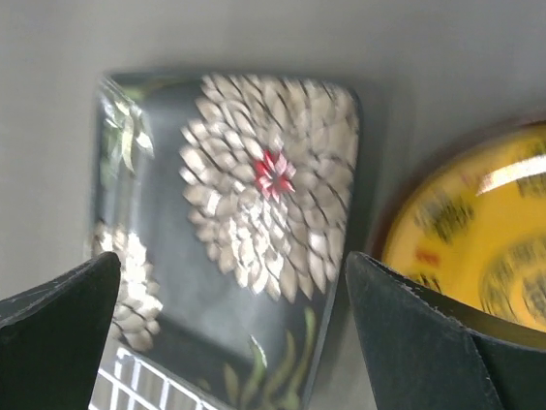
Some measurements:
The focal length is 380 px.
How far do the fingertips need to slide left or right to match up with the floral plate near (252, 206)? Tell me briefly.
Approximately 1.0 cm to the right.
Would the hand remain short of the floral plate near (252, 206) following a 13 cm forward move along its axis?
No.
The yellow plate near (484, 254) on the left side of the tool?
No.
